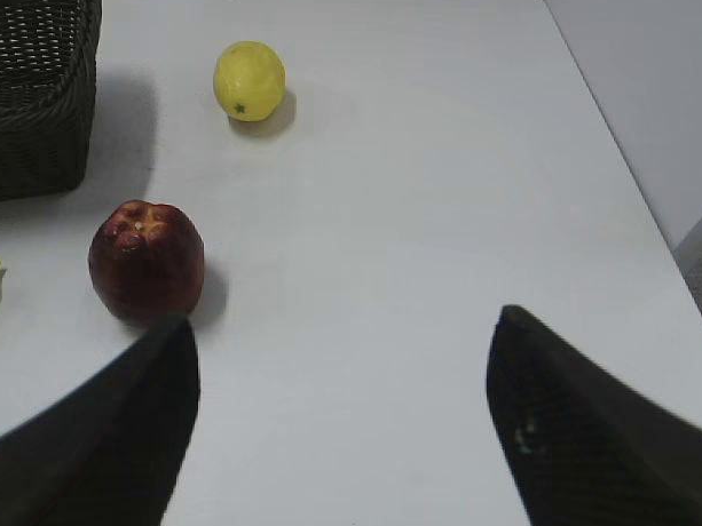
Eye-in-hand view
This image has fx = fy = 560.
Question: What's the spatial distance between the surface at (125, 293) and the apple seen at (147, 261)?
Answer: 0.026 metres

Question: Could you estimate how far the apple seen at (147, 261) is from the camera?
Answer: 0.323 metres

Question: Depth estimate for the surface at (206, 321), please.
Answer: 0.376 metres

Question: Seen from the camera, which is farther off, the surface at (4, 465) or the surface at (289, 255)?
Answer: the surface at (289, 255)

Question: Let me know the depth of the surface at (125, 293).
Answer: 0.332 metres

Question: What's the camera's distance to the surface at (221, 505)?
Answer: 0.312 metres

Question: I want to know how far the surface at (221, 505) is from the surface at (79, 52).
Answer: 0.313 metres

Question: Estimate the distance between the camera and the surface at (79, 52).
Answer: 0.390 metres

